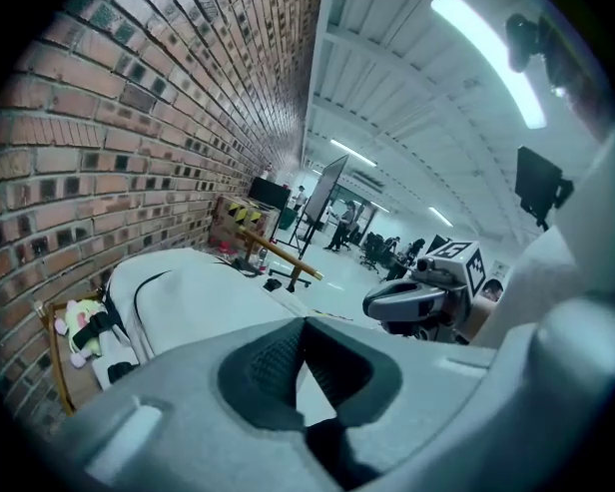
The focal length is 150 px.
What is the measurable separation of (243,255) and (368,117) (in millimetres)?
3155

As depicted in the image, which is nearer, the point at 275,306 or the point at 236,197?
the point at 275,306

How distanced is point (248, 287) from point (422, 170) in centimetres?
397.3

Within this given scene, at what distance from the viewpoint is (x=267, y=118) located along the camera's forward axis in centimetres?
100.8

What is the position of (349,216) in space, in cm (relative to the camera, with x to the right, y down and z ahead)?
(116.6, -82.6, 402.6)

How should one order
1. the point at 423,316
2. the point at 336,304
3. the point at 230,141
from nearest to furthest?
1. the point at 423,316
2. the point at 230,141
3. the point at 336,304

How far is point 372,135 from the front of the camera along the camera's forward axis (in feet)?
7.909

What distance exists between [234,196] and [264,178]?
48.9cm

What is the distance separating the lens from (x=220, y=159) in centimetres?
73.5

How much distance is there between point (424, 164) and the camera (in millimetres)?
2615

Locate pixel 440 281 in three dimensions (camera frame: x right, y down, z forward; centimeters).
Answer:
(18.1, 4.8, 16.3)

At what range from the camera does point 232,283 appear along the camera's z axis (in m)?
0.297

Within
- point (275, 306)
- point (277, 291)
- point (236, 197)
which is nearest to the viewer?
point (275, 306)

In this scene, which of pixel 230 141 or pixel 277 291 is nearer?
pixel 277 291

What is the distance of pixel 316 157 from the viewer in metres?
3.841

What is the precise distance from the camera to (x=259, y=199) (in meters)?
1.520

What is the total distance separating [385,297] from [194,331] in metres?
0.270

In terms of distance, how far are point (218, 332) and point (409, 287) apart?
0.980ft

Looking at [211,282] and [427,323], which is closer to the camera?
[427,323]

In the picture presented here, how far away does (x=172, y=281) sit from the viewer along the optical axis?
0.720ft

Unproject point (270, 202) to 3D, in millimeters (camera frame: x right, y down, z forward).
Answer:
(-395, -466, 1536)

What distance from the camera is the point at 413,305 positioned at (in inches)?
5.77

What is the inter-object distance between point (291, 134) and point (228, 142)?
172.5 cm
